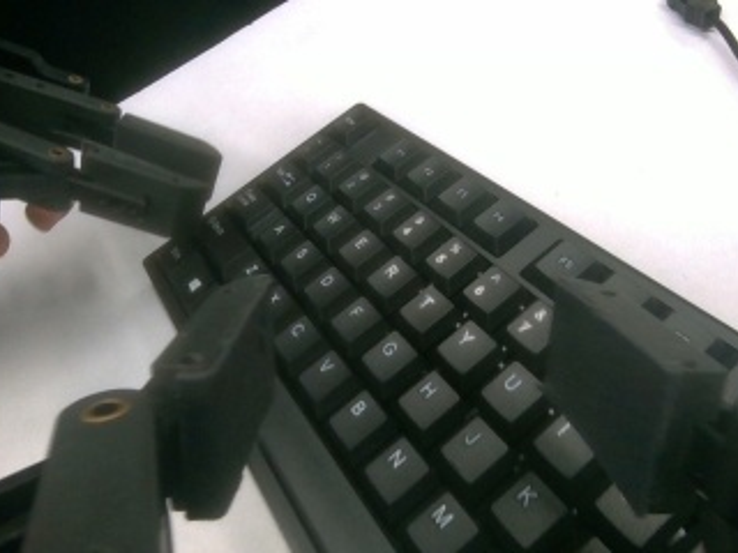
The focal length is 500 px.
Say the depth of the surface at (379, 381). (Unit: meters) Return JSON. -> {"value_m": 0.150}
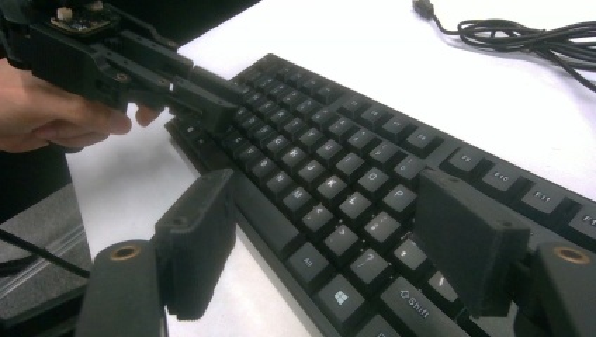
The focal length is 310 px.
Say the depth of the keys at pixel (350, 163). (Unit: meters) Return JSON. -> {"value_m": 0.183}
